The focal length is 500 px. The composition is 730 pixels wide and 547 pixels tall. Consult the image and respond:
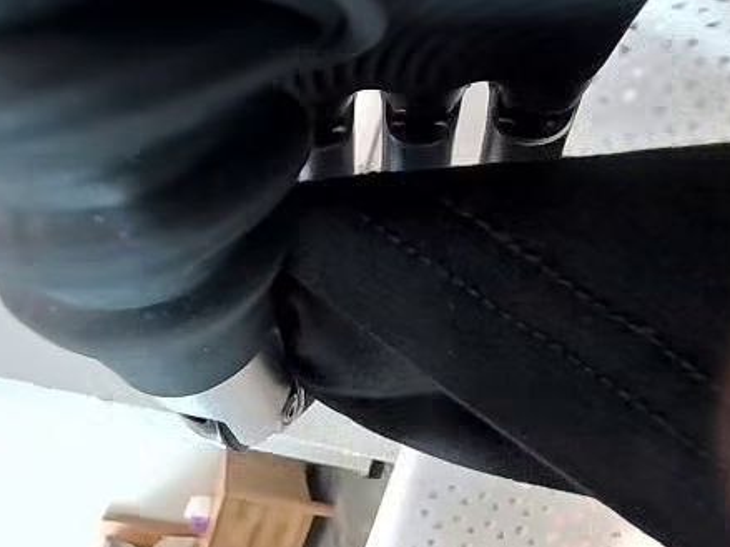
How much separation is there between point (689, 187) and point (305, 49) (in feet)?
0.17

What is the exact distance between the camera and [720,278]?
67 mm

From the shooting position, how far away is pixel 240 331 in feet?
0.26

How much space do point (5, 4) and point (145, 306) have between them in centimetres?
3.8

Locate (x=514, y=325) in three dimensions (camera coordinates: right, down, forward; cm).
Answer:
(2.2, 0.8, 7.4)

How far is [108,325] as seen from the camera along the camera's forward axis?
68mm

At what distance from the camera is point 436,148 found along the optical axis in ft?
0.36

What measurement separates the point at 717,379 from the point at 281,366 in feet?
0.24

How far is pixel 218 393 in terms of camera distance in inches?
3.64

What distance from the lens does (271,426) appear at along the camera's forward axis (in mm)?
115

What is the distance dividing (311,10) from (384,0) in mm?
12

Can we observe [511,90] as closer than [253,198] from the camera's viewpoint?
No

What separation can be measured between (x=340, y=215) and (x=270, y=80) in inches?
0.93

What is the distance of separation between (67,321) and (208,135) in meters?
0.03

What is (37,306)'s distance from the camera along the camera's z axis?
6.5 centimetres

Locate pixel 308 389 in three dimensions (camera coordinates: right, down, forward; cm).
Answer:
(-1.3, 2.6, 11.2)

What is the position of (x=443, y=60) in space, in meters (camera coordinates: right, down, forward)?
(0.012, -0.033, 0.078)

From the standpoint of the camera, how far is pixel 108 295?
2.49 inches

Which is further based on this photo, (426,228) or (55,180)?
(426,228)

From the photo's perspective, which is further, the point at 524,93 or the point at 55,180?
the point at 524,93

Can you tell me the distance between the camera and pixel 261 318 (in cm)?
8.3
